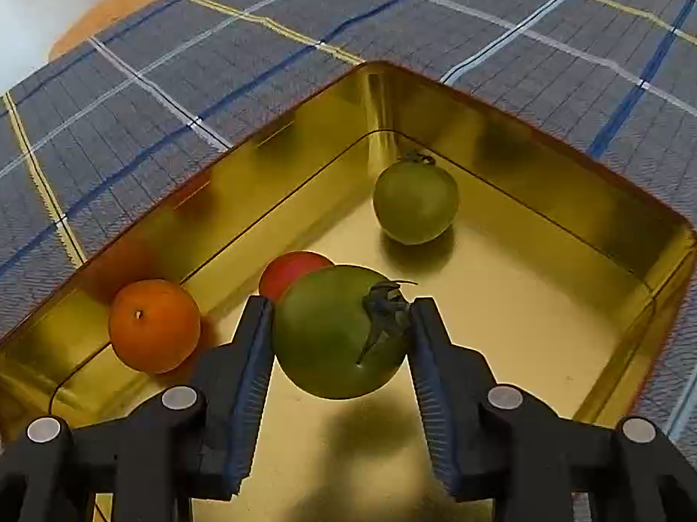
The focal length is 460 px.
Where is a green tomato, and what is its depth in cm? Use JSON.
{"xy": [327, 351], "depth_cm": 10.1}
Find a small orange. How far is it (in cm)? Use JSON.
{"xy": [152, 317], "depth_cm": 16.4}
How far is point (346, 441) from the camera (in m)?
0.15
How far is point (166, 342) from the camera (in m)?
0.16
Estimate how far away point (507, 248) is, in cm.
19.7
